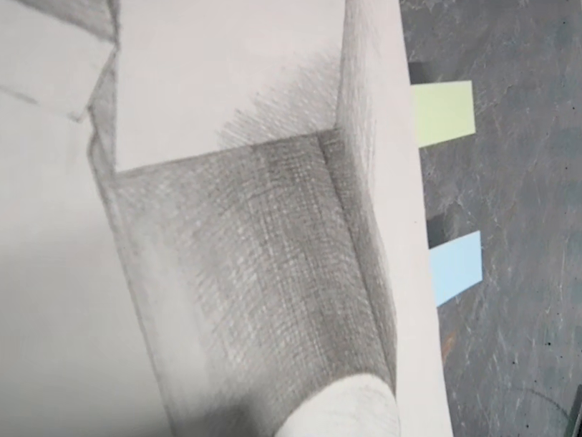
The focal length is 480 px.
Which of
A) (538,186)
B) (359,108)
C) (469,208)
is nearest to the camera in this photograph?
(359,108)

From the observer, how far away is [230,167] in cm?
9.1

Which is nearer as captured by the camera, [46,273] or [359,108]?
[46,273]

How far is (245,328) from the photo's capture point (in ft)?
0.309

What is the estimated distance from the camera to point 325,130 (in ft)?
0.372

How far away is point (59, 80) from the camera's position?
0.213ft

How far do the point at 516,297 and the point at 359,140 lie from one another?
7.40 inches

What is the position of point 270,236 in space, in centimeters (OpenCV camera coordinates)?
(-0.4, 0.3, 9.9)

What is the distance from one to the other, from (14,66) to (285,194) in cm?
5.6

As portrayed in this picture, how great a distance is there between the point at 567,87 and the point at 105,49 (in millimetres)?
427

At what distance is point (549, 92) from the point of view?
0.355m

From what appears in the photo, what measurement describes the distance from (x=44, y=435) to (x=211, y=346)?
3.0 centimetres

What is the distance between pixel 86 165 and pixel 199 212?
22 millimetres

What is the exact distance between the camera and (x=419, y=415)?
15.4cm

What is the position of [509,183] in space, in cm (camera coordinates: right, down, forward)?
(12.0, -1.9, 26.9)

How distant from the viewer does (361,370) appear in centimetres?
12.4

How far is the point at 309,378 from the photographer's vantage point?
10.9 cm

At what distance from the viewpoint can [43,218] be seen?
0.209ft

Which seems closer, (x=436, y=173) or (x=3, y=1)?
(x=3, y=1)

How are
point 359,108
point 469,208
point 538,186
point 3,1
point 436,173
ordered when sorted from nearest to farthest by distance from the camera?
1. point 3,1
2. point 359,108
3. point 436,173
4. point 469,208
5. point 538,186

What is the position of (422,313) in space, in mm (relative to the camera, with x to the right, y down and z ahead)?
(42, 28, 155)

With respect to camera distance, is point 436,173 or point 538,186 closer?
point 436,173

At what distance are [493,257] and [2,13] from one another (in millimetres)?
234
